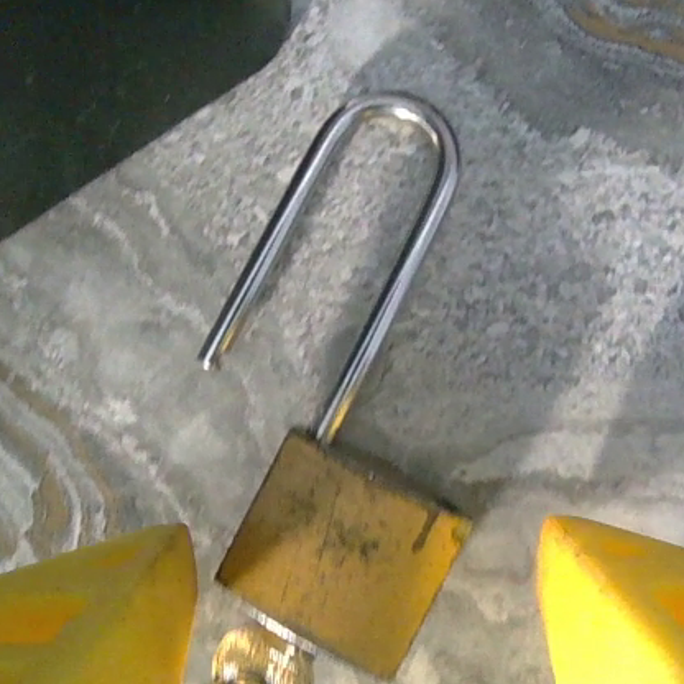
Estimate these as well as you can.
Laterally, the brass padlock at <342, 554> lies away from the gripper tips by 0.4cm to the left.
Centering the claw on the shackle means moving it 0.1cm to the left and 5.7cm up.
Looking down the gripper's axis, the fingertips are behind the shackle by 3.9cm.
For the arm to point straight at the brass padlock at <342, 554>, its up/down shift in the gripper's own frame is 0.2cm down.
